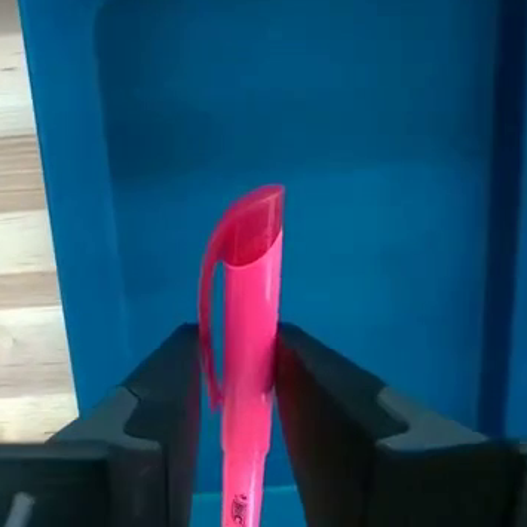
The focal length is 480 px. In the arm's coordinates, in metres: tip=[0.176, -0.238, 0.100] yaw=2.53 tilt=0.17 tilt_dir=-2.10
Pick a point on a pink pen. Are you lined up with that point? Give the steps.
Pink pen: at (244, 327)
Where the gripper would land: (241, 342)
Gap right in the picture ≈ 0.000 m
Gap up in the picture ≈ 0.007 m
Picture right, in the arm's axes = (cos(yaw), sin(yaw)) = (cos(2.53), sin(2.53)) = (-0.819, 0.574)
Picture up, in the arm's axes = (-sin(yaw), cos(yaw)) = (-0.574, -0.819)
Move = gap right × picture right + gap up × picture up = 0.000 × (-0.819, 0.574) + 0.007 × (-0.574, -0.819) = (-0.004, -0.006) m
New position = tip + move = (0.176, -0.238) + (-0.004, -0.006) = (0.172, -0.244) m
Distance to move = √((-0.004)² + (-0.006)²) = 0.007 m
Lined up (within 0.02 m)? 0.007 < 0.02, so yes
